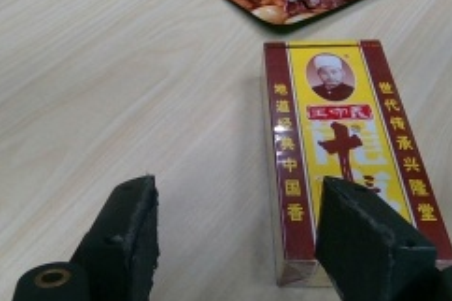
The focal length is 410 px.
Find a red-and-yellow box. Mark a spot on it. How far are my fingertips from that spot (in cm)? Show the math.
Where the fingertips would meet: at (238, 210), depth ≈ 11.4 cm
Red-and-yellow box: at (339, 131), depth ≈ 16.9 cm
Forward = object depth − fingertip depth = 16.9 − 11.4 = 5.5 cm
Right of the fingertips ≈ 4.7 cm
Down from the fingertips ≈ -2.9 cm
Distance = √(forward² + right² + down²) = √(5.5² + 4.7² + (-2.9)²) = 7.8 cm
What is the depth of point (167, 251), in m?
0.169
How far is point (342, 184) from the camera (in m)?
0.095
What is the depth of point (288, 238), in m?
0.143
